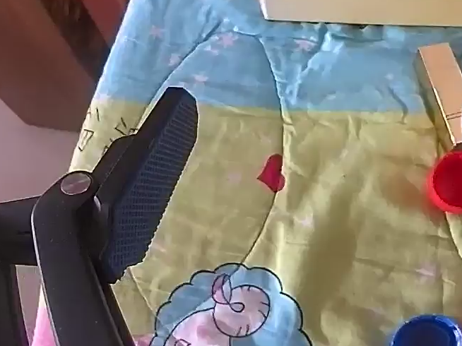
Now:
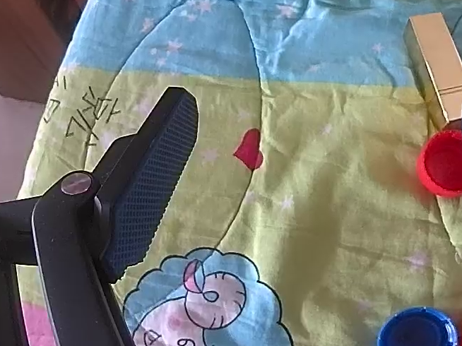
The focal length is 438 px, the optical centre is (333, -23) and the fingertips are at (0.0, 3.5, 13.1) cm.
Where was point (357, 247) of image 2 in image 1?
[371, 260]
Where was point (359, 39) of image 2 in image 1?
[372, 69]
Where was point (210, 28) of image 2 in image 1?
[232, 62]
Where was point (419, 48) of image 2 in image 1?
[428, 76]
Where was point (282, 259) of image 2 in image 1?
[303, 272]
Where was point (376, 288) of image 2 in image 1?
[390, 297]
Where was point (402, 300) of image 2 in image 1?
[413, 309]
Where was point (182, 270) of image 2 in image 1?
[211, 284]
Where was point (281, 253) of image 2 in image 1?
[302, 266]
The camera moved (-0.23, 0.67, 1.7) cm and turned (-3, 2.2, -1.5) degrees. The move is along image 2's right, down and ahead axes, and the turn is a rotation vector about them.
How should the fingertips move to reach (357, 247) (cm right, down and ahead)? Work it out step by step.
Same point in image 1: (371, 260)
Lens distortion: too large to triangulate
Estimated depth ≈ 15.6 cm
Right of the camera ≈ 1.0 cm
Down from the camera ≈ 11.2 cm
From the fingertips = (right, down, depth) − fingertips = (1.0, 11.2, 15.6) − (0.0, 3.5, 13.1) = (1.0, 7.7, 2.5) cm
Between the fingers? no
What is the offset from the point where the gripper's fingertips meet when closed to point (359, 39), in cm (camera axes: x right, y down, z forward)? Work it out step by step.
Same point in image 1: (372, 69)
Lens distortion: small
Without the rotation = (372, 69) rotated by (3, -2.2, 1.5) degrees = (353, 46)
Parallax in y = 46 − 39 = 7 px, too small to triangulate
Estimated depth ≈ 22.6 cm
Right of the camera = (x − centre x) × depth ÷ focal length = (359 − 333) × 22.6 ÷ 438 = 1.3 cm
Down from the camera = (y − centre y) × depth ÷ focal length = (39 − (-23)) × 22.6 ÷ 438 = 3.2 cm
From the fingertips = (right, down, depth) − fingertips = (1.3, 3.2, 22.6) − (0.0, 3.5, 13.1) = (1.3, -0.3, 9.5) cm
Between the fingers? no
